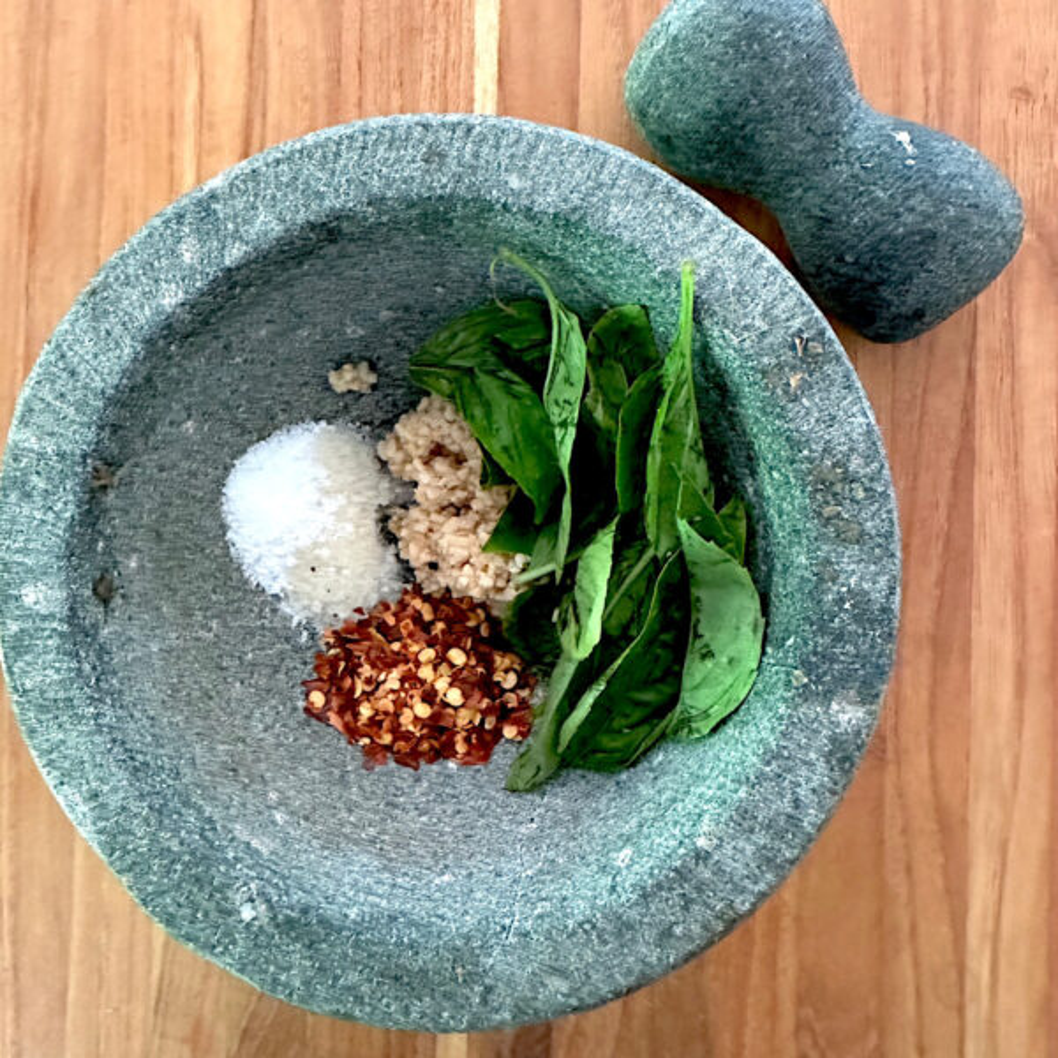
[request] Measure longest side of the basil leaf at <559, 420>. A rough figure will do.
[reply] Lengthwise, the basil leaf at <559, 420> comes in at around 65 millimeters.
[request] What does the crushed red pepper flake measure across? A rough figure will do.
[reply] For the crushed red pepper flake, the width is 54 millimeters.
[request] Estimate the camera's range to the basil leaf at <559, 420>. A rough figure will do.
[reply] The photo places the basil leaf at <559, 420> at a depth of 376 millimeters.
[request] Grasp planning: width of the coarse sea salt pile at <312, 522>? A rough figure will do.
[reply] Measured across, the coarse sea salt pile at <312, 522> comes to 41 millimeters.
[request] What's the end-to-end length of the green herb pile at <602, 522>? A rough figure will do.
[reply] The longest side of the green herb pile at <602, 522> is approximately 110 millimeters.
